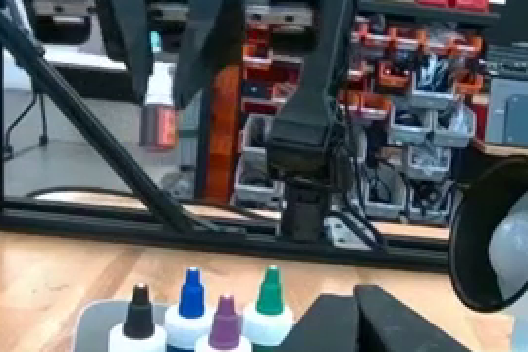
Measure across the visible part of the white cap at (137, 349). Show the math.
True span ~ 2.7 cm
Edges: (108, 349), (163, 349)
Apparent span = 163 - 108 = 55 px
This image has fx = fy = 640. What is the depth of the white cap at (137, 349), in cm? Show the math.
Distance = focal length * true span / apparent span = 640 * 2.7 / 55 = 31.4 cm
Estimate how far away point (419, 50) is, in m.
2.184
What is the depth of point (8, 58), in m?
0.708
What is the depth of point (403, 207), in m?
2.308
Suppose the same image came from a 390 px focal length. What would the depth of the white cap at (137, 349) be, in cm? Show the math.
Distance = focal length * true span / apparent span = 390 * 2.7 / 55 = 19.1 cm
